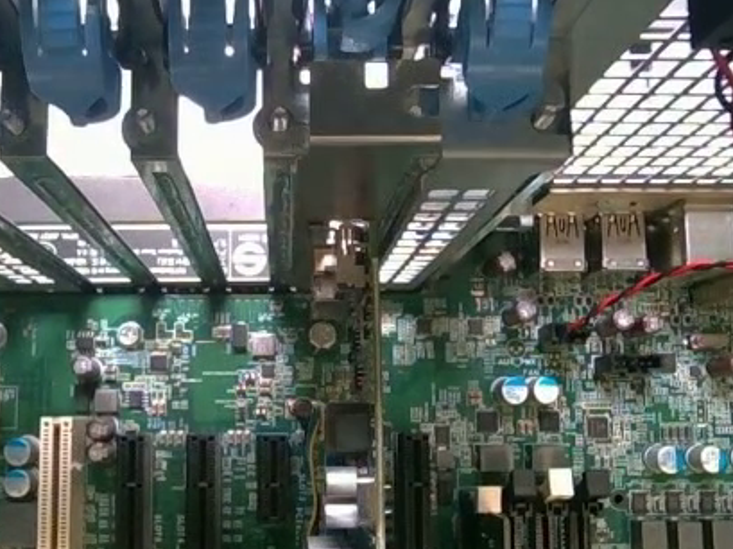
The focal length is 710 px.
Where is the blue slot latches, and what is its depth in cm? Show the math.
Position in the image: (76, 40)
Endpoints: (24, 49), (109, 35)
Span in pixels = √((109 − 24)² + (49 − 35)²) = 86 px
Actual span ≈ 1.2 cm
Distance from the camera = focal length × actual span / span in pixels = 710 × 1.2 / 86 = 9.9 cm
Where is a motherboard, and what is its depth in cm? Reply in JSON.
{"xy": [712, 381], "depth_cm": 21.4}
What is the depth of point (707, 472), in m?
0.211
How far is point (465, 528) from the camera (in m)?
0.209
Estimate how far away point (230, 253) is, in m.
0.213
